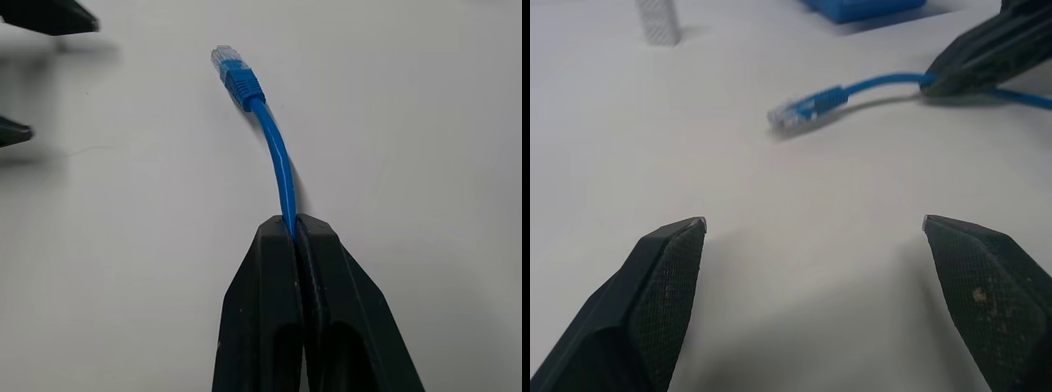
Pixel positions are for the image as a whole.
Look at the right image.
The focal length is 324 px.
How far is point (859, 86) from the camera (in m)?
0.168
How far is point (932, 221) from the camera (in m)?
0.097
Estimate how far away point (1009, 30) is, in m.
0.156
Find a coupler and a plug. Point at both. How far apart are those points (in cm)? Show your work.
Coupler: pixel (659, 21), depth ≈ 22.6 cm
Plug: pixel (796, 113), depth ≈ 15.6 cm
Difference in the image plane ≈ 12.9 cm
Depth difference = 22.6 − 15.6 = 7.0 cm
Total distance = √(difference in the image plane² + depth difference²) = √(12.9² + 7.0²) = 14.7 cm
